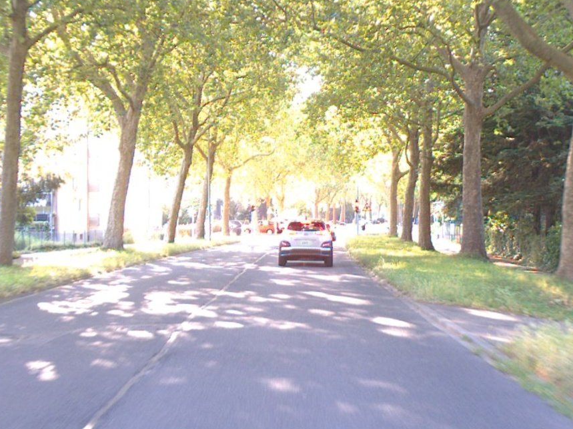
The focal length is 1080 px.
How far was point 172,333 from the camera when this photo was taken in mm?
15339

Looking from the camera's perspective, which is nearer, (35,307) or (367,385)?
(367,385)

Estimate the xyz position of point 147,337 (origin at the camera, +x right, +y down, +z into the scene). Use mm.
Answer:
(-1911, 1609, 14823)

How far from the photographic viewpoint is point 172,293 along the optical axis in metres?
24.3

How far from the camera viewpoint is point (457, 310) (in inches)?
770

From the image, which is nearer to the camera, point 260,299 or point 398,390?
point 398,390

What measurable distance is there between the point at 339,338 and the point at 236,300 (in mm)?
7536

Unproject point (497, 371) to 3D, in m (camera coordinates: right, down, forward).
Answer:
(2.23, 1.58, 11.33)

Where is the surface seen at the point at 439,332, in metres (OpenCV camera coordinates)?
(2.23, 1.65, 15.73)

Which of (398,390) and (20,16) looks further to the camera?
(20,16)

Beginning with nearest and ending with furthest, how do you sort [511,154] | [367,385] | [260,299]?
[367,385], [260,299], [511,154]

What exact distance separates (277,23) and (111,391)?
2944cm

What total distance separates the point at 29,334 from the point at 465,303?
327 inches

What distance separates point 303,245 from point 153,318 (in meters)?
17.6

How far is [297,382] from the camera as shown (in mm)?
10393

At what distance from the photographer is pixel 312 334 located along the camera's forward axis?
50.1ft

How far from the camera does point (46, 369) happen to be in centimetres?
1166

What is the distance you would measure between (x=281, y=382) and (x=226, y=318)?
7216 millimetres

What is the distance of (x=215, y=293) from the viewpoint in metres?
24.6

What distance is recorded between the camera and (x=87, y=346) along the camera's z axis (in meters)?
13.7

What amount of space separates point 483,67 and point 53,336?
99.6 ft

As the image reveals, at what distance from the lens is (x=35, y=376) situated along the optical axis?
11.0 metres

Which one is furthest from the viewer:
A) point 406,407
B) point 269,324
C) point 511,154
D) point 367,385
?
point 511,154
